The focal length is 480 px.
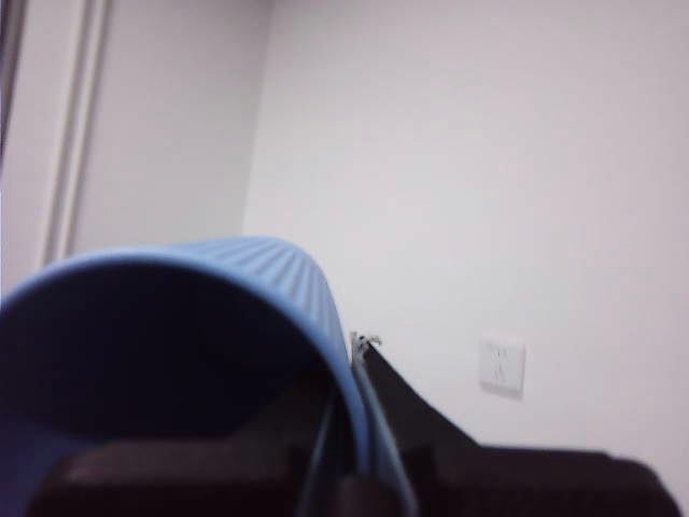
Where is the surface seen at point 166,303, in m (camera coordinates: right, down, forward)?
(-0.064, 0.016, 0.166)

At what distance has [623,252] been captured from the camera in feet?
2.599

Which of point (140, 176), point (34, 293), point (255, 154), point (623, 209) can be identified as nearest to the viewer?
point (34, 293)

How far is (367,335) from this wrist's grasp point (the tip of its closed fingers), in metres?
1.024

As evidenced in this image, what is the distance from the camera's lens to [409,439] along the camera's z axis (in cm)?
8.0

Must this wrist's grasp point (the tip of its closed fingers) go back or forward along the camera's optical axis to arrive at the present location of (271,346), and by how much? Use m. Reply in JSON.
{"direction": "forward", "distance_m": 0.074}

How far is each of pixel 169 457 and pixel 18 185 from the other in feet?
4.105

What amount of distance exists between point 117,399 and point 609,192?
855mm

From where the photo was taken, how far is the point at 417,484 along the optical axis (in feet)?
0.215

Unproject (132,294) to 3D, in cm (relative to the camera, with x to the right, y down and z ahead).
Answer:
(-6.6, 1.1, 14.5)

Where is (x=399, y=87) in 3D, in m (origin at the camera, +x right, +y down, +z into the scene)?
(0.108, -0.392, 1.127)

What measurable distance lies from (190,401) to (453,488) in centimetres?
13.2

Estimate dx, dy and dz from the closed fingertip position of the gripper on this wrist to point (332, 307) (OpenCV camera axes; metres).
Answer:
(-0.007, -0.015, 0.016)

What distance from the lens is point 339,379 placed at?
91 mm

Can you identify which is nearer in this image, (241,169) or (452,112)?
(452,112)

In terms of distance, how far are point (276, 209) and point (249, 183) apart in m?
0.115

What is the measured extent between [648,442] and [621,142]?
478 millimetres

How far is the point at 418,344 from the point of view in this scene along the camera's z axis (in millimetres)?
1046

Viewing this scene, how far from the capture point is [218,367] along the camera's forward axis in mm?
187

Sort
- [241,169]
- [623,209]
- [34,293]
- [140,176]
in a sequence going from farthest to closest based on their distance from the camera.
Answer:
[241,169] > [140,176] > [623,209] > [34,293]

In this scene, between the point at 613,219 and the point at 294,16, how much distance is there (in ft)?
3.433

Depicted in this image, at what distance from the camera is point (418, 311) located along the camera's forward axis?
1053 mm

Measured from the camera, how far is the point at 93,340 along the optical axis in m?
0.135

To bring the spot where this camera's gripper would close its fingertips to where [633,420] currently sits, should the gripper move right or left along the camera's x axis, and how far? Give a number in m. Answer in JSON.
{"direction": "right", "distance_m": 0.430}

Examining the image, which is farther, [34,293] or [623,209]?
[623,209]

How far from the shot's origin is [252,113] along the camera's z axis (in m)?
1.375
